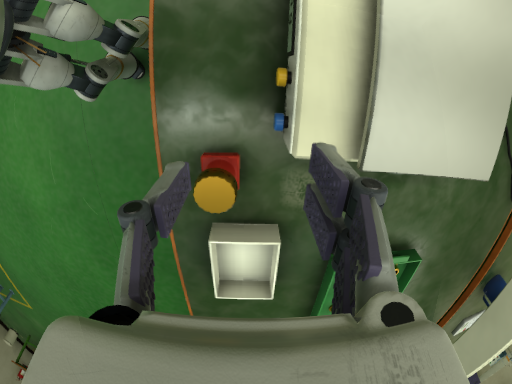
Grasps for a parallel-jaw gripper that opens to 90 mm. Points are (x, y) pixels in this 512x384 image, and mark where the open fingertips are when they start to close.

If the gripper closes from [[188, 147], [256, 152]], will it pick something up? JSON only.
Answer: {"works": false, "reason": "slips"}

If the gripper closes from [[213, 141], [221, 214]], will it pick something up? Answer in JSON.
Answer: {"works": true}

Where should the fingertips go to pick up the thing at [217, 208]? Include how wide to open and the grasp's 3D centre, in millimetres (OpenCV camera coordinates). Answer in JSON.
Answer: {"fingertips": [[189, 172], [247, 188]], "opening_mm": 66, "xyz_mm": [-41, -13, 263]}

